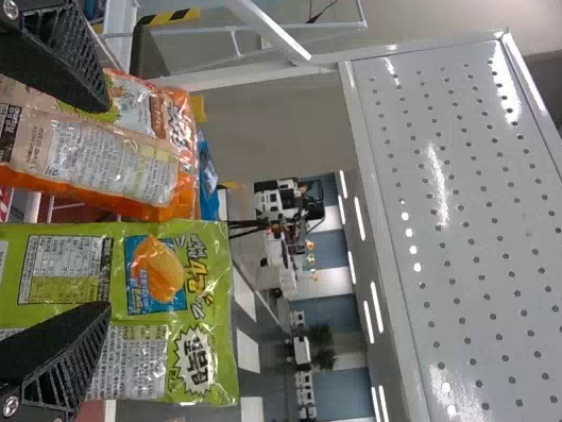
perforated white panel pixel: [490, 239]
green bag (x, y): [65, 260]
